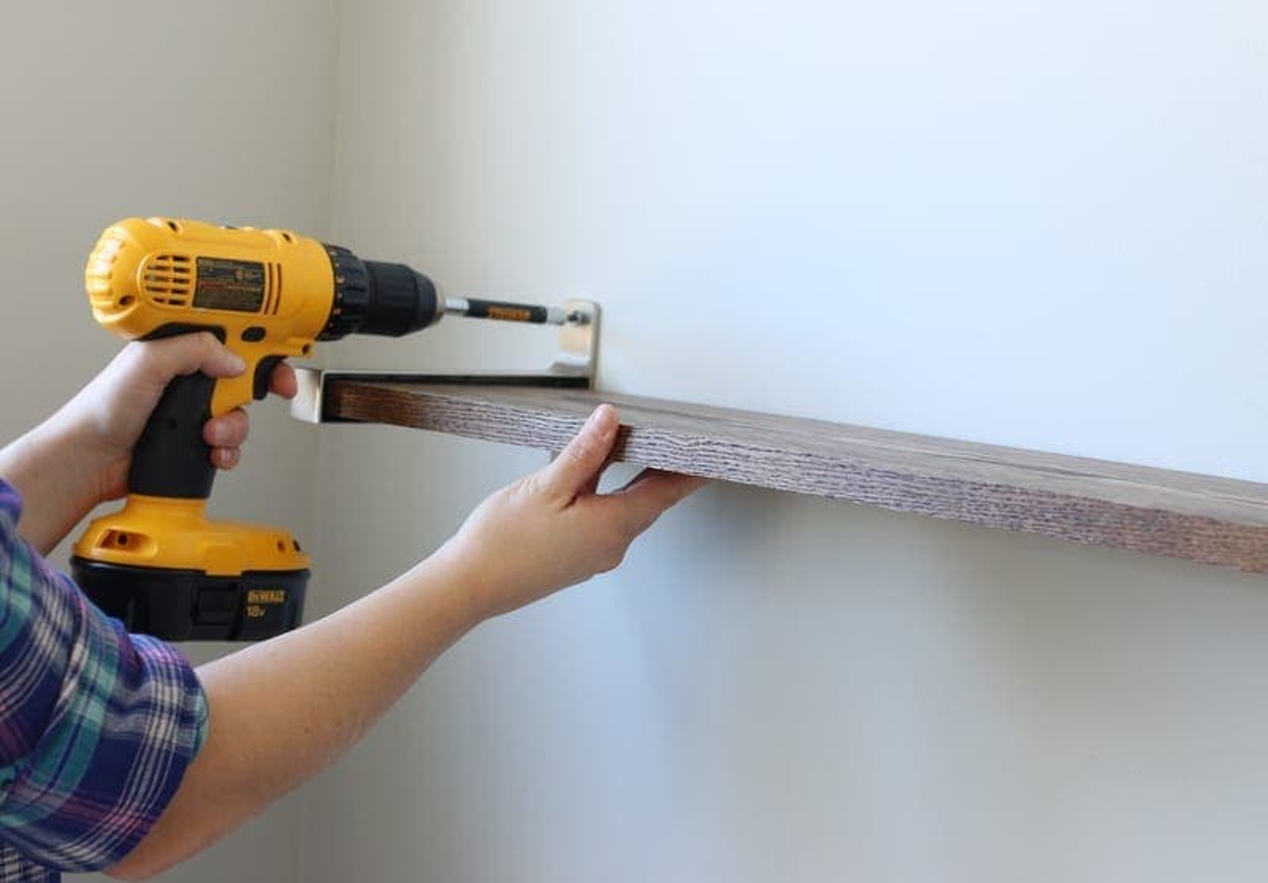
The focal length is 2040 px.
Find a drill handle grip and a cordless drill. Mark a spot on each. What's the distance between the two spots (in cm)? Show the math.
Drill handle grip: at (176, 443), depth: about 116.2 cm
Cordless drill: at (171, 451), depth: about 116.0 cm
Difference across the image: about 0.5 cm
Depth difference = 116.2 - 116.0 = 0.2 cm
Total distance = sqrt(difference across the image^2 + depth difference^2) = sqrt(0.5^2 + 0.2^2) = 0.5 cm
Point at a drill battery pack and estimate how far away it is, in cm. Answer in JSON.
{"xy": [195, 601], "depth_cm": 113.4}
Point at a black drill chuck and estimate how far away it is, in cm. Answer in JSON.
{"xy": [378, 298], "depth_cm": 118.0}
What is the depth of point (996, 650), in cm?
111.6
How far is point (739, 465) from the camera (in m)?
1.00
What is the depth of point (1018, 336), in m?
1.11
